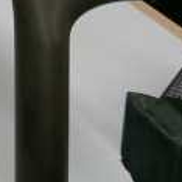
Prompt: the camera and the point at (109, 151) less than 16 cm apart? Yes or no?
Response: No.

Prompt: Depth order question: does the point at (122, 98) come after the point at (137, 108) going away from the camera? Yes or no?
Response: Yes.

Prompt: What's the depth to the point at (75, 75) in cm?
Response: 30.4

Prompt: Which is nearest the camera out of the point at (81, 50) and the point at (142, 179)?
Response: point at (142, 179)

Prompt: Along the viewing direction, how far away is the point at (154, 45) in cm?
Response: 42.2

